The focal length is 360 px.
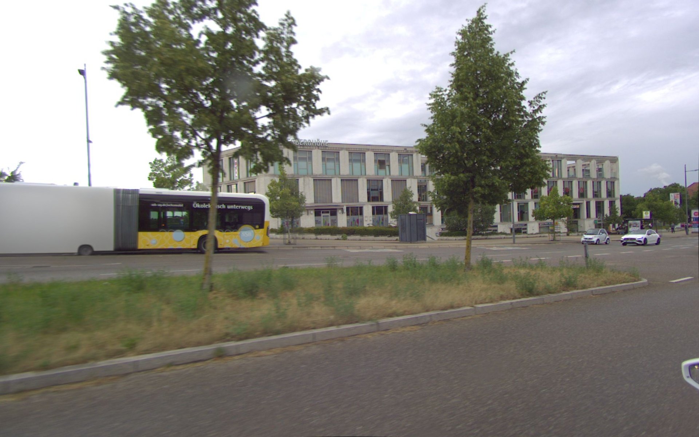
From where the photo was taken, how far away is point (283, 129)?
6.50 metres

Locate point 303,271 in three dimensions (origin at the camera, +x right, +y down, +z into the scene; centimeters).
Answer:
(-131, 129, 962)

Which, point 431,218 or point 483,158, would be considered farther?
point 431,218

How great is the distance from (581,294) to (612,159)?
87196mm

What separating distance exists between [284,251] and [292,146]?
1430 cm

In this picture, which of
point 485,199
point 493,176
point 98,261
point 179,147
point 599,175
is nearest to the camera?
point 179,147

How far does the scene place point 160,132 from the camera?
6514 millimetres

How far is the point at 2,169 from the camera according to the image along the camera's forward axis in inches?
1226

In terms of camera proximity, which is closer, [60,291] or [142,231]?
[60,291]

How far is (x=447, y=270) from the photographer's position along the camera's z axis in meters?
9.54

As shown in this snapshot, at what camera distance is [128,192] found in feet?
60.6

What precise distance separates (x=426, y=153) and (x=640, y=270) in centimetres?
771

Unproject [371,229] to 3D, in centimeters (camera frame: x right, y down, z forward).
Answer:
(212, 95, 3970)

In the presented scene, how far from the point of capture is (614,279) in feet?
28.5

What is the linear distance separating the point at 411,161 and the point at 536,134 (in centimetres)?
4946

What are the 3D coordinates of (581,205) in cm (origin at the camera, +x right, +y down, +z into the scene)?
(4679, -300, 7296)

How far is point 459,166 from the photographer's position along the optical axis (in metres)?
10.1

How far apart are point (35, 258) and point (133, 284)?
13329mm

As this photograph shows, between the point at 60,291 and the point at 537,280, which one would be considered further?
the point at 537,280

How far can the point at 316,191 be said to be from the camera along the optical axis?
52.3 m

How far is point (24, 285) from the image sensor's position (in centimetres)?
748

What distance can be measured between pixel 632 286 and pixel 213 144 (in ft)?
31.7

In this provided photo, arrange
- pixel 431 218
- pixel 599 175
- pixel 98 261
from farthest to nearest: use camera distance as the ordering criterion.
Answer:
pixel 599 175 → pixel 431 218 → pixel 98 261
